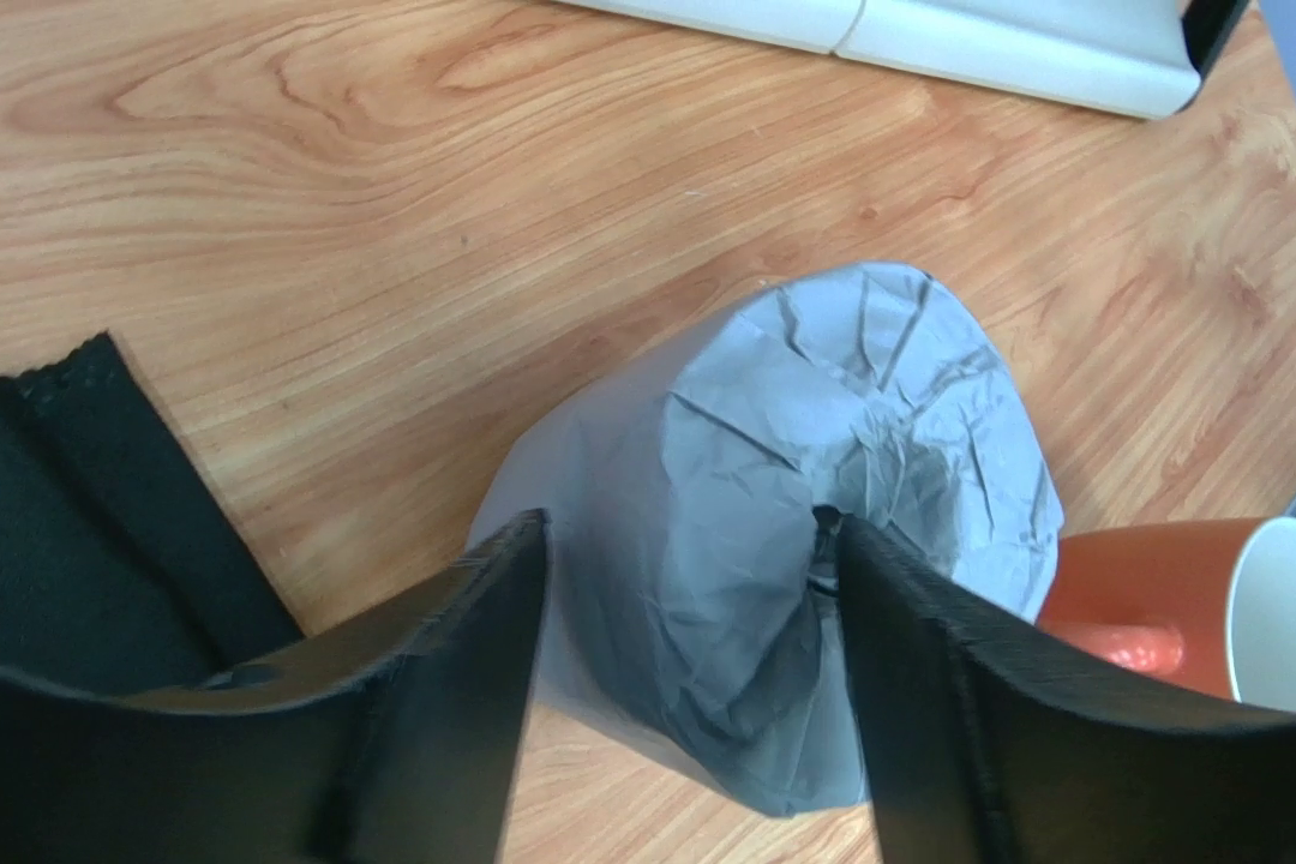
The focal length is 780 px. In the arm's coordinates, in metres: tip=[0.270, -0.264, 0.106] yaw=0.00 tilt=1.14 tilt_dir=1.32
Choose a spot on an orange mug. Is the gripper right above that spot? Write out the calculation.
Orange mug: at (1210, 604)
Going straight down, the gripper lands at: (692, 538)
Gap right in the image ≈ 0.174 m
Gap up in the image ≈ -0.012 m
Image right, in the arm's axes = (cos(yaw), sin(yaw)) = (cos(0.00), sin(0.00)) = (1.000, 0.000)
Image up, in the arm's axes = (-sin(yaw), cos(yaw)) = (0.000, 1.000)
Move = gap right * image right + gap up * image up = 0.174 * (1.000, 0.000) + (-0.012) * (0.000, 1.000) = (0.174, -0.012) m
New position = tip + move = (0.270, -0.264) + (0.174, -0.012) = (0.444, -0.276) m
Distance to move = sqrt(0.174^2 + (-0.012)^2) = 0.174 m
Lined up (within 0.02 m)? 0.174 >= 0.02, so no
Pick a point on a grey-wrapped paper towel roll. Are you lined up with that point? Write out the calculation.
Grey-wrapped paper towel roll: at (832, 400)
Going straight down, the gripper lands at: (692, 538)
Gap right in the image ≈ 0.017 m
Gap up in the image ≈ 0.024 m
Image right, in the arm's axes = (cos(yaw), sin(yaw)) = (cos(0.00), sin(0.00)) = (1.000, 0.000)
Image up, in the arm's axes = (-sin(yaw), cos(yaw)) = (0.000, 1.000)
Move = gap right * image right + gap up * image up = 0.017 * (1.000, 0.000) + 0.024 * (0.000, 1.000) = (0.017, 0.024) m
New position = tip + move = (0.270, -0.264) + (0.017, 0.024) = (0.287, -0.240) m
Distance to move = sqrt(0.017^2 + 0.024^2) = 0.029 m
Lined up (within 0.02 m)? 0.029 >= 0.02, so no
